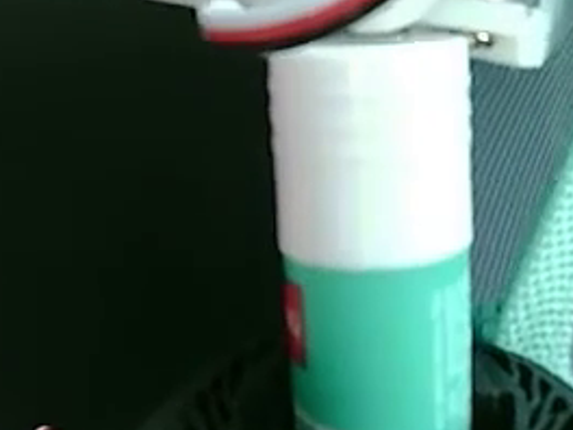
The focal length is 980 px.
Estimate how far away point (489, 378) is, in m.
0.12
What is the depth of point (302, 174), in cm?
10.6
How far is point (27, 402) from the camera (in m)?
0.36
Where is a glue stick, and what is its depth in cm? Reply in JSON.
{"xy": [372, 116], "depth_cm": 10.1}
